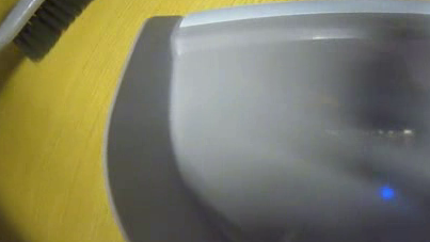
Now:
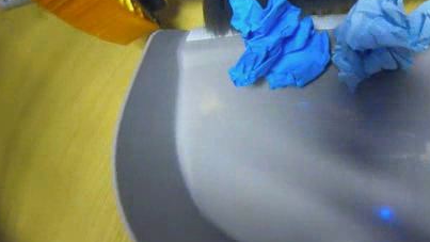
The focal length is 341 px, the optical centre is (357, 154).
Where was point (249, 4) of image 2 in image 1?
moved
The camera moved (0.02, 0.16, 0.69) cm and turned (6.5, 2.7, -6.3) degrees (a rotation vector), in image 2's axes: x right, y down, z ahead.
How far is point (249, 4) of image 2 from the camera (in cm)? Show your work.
Same point in image 1: it moved, so can't triangulate
Estimated depth ≈ 13.6 cm
